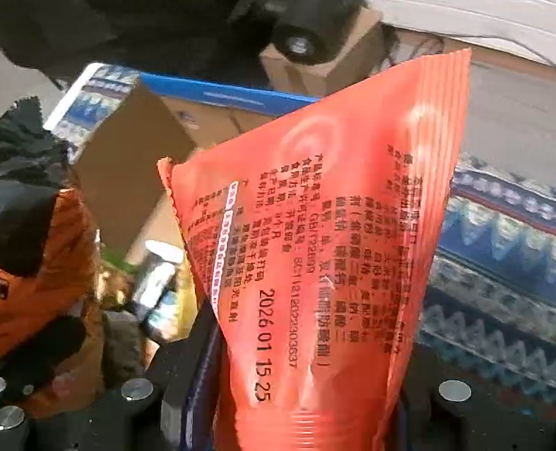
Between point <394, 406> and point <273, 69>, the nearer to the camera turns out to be point <394, 406>.
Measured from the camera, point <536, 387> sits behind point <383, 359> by 0.168 meters.
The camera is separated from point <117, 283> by 0.353 meters.
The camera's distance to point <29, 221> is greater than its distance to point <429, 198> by 0.031 meters.
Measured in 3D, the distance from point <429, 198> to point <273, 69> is 0.836 meters.
